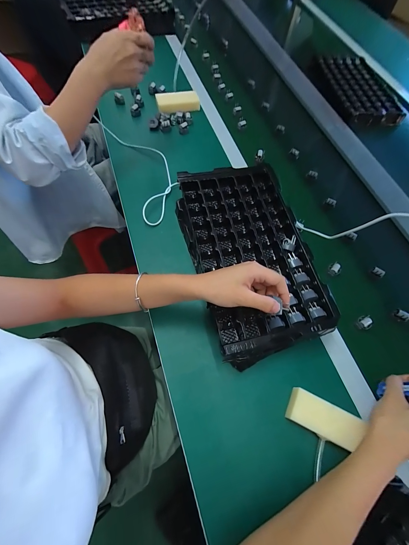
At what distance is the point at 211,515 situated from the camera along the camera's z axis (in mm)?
294

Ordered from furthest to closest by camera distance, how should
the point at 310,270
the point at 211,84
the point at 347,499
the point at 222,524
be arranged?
the point at 211,84
the point at 310,270
the point at 222,524
the point at 347,499

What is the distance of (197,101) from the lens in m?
0.681

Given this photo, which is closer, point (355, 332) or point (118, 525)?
point (355, 332)

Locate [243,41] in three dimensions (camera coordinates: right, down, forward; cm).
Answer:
(16.2, -94.9, 99.3)

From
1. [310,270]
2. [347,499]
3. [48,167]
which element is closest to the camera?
[347,499]

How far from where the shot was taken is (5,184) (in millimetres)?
539

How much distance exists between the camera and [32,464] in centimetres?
18.8

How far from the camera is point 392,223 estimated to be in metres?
0.505

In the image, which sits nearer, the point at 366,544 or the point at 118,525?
the point at 366,544

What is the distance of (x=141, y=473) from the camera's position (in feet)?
1.421

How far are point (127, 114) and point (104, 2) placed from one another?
1.664ft

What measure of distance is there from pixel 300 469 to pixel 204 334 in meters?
0.245

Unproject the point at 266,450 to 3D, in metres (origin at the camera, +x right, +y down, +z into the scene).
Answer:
(0.098, 0.281, 0.349)

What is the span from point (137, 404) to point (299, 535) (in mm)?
305

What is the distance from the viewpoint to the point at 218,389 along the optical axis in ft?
1.256

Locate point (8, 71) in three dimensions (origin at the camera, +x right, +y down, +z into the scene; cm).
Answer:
(-39.8, -40.8, 49.4)

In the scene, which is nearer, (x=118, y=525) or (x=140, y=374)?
(x=140, y=374)

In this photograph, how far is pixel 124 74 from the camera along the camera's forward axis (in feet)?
1.428

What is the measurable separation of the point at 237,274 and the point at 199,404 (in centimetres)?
23.2

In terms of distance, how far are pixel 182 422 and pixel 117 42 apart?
660mm

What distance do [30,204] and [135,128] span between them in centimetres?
34.8

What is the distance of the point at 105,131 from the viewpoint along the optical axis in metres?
0.601
